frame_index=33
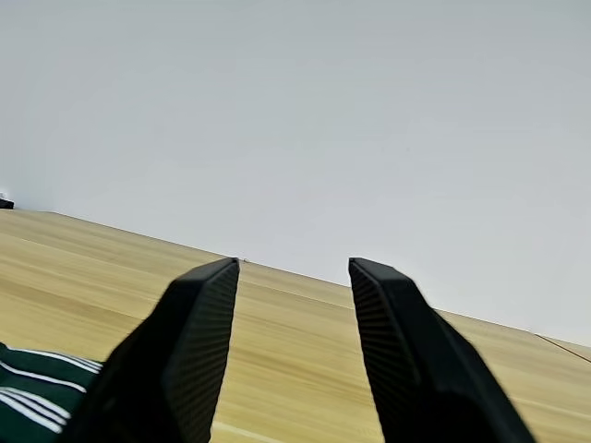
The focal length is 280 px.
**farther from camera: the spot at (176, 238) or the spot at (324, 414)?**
The spot at (176, 238).

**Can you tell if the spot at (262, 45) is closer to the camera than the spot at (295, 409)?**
Nope.

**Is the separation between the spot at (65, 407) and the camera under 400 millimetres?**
Yep.

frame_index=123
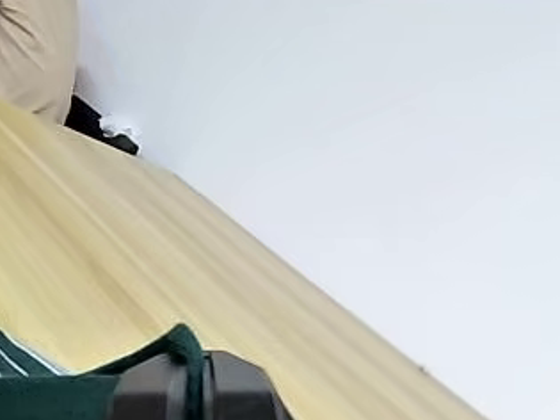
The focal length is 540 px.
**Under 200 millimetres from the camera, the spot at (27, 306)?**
Nope.

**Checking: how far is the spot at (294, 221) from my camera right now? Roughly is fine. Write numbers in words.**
Nine hundred forty-seven millimetres.

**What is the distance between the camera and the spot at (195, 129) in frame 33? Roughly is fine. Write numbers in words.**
Seven hundred forty-five millimetres.

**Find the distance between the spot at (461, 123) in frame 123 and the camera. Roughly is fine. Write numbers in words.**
Eight hundred twenty-nine millimetres.

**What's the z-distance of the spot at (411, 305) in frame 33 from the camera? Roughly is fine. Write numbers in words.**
Sixty-five millimetres.

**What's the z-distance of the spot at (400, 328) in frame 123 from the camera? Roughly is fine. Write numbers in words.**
Eight hundred sixteen millimetres.

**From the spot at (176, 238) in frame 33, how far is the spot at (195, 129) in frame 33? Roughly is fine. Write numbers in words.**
Three hundred three millimetres.

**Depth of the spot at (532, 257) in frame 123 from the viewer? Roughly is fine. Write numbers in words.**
Seven hundred forty-five millimetres.

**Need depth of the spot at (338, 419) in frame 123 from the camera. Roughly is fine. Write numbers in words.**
Four hundred sixty millimetres.

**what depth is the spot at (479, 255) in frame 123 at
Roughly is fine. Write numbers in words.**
Seven hundred eighty millimetres.

